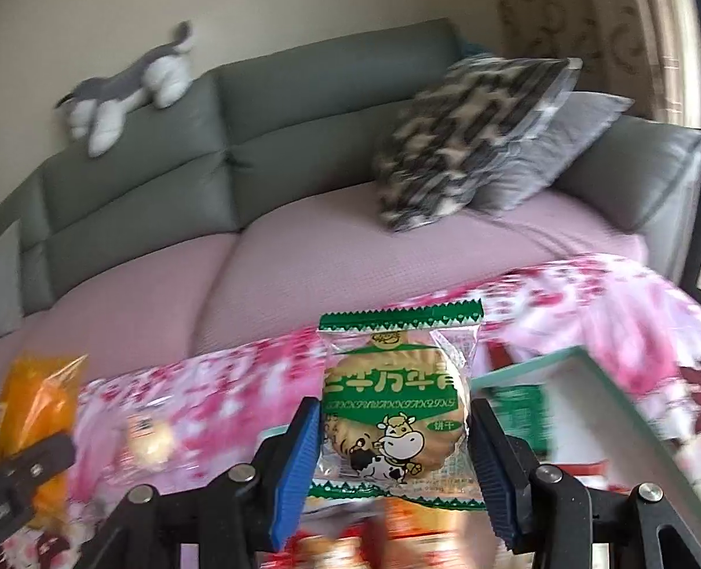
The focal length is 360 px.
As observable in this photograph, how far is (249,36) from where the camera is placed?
3.366ft

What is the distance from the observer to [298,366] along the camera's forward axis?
1.233 ft

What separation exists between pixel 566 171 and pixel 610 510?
697 mm

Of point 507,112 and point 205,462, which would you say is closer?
point 205,462

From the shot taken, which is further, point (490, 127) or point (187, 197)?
point (187, 197)

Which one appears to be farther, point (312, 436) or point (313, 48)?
point (313, 48)

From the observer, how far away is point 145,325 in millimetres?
582

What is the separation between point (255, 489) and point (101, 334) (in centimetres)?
71.4

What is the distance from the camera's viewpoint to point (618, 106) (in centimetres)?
48.6

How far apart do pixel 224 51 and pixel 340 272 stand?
1.077m

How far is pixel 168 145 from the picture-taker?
3.066 feet

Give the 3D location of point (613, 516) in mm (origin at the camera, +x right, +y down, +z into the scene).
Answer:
(58, 52, 50)

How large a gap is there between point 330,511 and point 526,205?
565 millimetres

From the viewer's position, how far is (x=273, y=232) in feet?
2.485

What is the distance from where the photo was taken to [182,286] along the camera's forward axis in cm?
70.1

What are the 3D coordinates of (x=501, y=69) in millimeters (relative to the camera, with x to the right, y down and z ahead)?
(235, -362, 470)

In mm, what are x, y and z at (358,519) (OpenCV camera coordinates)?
(2, 160, 206)

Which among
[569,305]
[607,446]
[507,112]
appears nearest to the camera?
[607,446]

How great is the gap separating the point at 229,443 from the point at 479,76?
0.631 meters

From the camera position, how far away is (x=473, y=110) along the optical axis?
0.496 m

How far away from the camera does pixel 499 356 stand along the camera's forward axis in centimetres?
32.2

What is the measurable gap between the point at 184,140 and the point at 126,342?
2.218 ft

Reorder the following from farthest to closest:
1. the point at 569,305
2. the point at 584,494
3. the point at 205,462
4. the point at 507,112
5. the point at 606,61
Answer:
1. the point at 606,61
2. the point at 507,112
3. the point at 569,305
4. the point at 205,462
5. the point at 584,494
